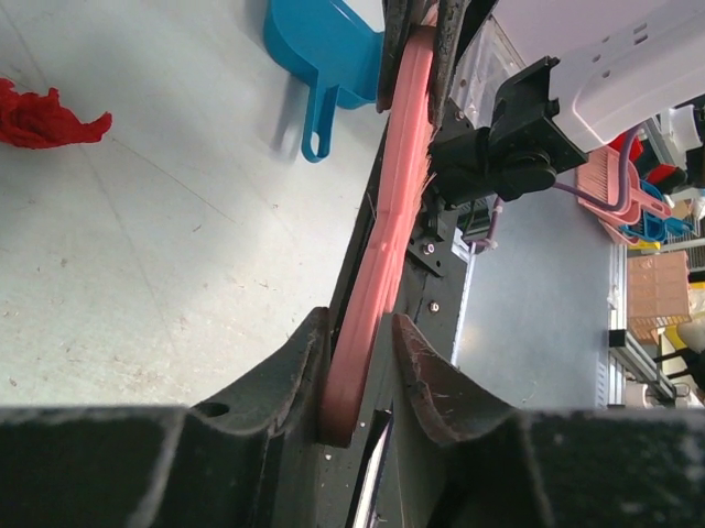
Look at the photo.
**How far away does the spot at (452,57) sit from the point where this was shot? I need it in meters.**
0.158

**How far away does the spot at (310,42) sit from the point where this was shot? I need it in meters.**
0.381

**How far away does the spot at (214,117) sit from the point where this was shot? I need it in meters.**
0.318

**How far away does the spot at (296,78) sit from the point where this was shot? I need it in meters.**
0.374

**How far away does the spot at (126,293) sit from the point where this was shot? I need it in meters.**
0.261

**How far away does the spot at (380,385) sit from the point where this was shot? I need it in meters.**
0.378

